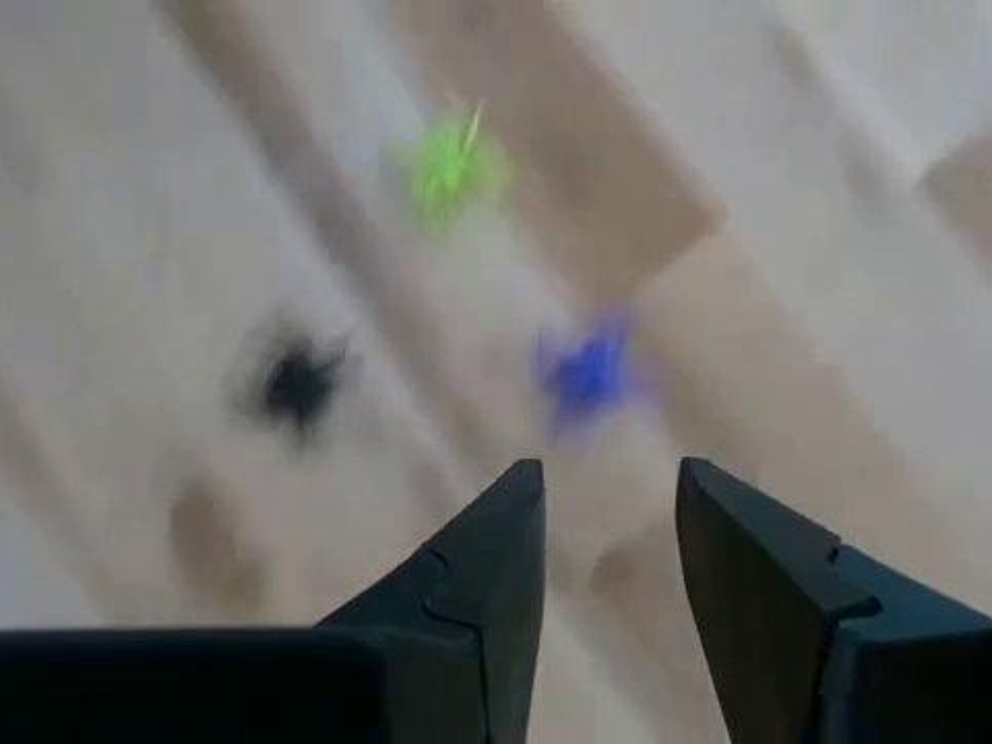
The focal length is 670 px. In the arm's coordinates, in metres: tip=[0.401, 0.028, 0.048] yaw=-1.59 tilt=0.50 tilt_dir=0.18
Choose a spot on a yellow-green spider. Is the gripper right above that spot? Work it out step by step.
Yellow-green spider: pixel (457, 162)
Where the gripper would land: (622, 476)
Offset right in the image ≈ -0.042 m
Offset up in the image ≈ 0.080 m
Image right, in the arm's axes = (cos(yaw), sin(yaw)) = (cos(-1.59), sin(-1.59)) = (-0.019, -1.000)
Image up, in the arm's axes = (-sin(yaw), cos(yaw)) = (1.000, -0.019)
Move = offset right × image right + offset up × image up = -0.042 × (-0.019, -1.000) + 0.080 × (1.000, -0.019) = (0.081, 0.040) m
Goal = tip + move = (0.401, 0.028) + (0.081, 0.040) = (0.482, 0.068) m
Length of the move = √(0.081² + 0.040²) = 0.090 m
Lined up (within 0.02 m)? 0.090 ≥ 0.02, so no
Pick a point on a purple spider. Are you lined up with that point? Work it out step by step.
Purple spider: pixel (592, 381)
Where the gripper would land: (622, 476)
Offset right in the image ≈ -0.007 m
Offset up in the image ≈ 0.023 m
Image right, in the arm's axes = (cos(yaw), sin(yaw)) = (cos(-1.59), sin(-1.59)) = (-0.019, -1.000)
Image up, in the arm's axes = (-sin(yaw), cos(yaw)) = (1.000, -0.019)
Move = offset right × image right + offset up × image up = -0.007 × (-0.019, -1.000) + 0.023 × (1.000, -0.019) = (0.023, 0.007) m
Goal = tip + move = (0.401, 0.028) + (0.023, 0.007) = (0.424, 0.035) m
Length of the move = √(0.023² + 0.007²) = 0.024 m
Lined up (within 0.02 m)? 0.024 ≥ 0.02, so no
